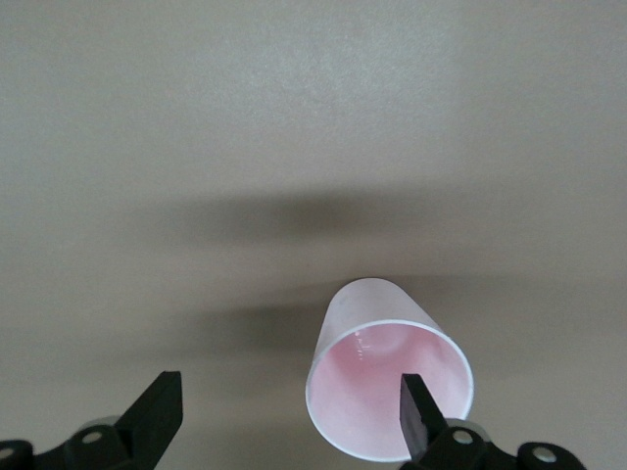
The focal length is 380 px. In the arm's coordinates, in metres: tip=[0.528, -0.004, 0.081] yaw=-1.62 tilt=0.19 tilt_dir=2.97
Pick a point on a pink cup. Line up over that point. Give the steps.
Pink cup: at (389, 382)
Spot straight below the gripper: (303, 296)
Error right in the image ≈ 0.052 m
Error up in the image ≈ -0.045 m
Image right, in the arm's axes = (cos(yaw), sin(yaw)) = (cos(-1.62), sin(-1.62)) = (-0.049, -0.999)
Image up, in the arm's axes = (-sin(yaw), cos(yaw)) = (0.999, -0.049)
Move = error right × image right + error up × image up = 0.052 × (-0.049, -0.999) + (-0.045) × (0.999, -0.049) = (-0.048, -0.050) m
New position = tip + move = (0.528, -0.004) + (-0.048, -0.050) = (0.480, -0.054) m
Distance to move = √((-0.048)² + (-0.050)²) = 0.069 m
Already lined up (within 0.02 m)? 0.069 ≥ 0.02, so no
